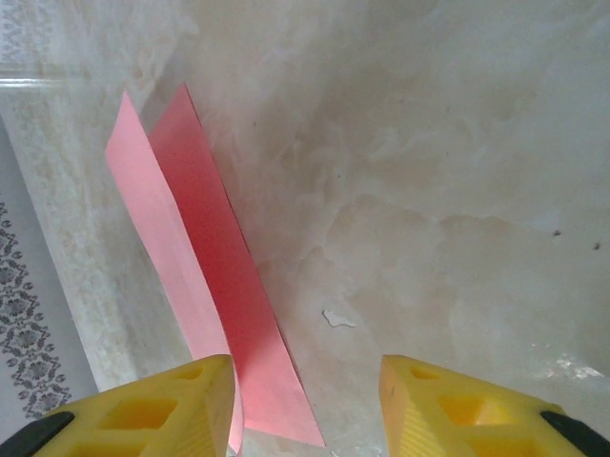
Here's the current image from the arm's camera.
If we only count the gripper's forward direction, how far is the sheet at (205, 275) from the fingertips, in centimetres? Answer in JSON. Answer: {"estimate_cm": 12.5}
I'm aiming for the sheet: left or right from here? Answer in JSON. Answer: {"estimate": "left"}
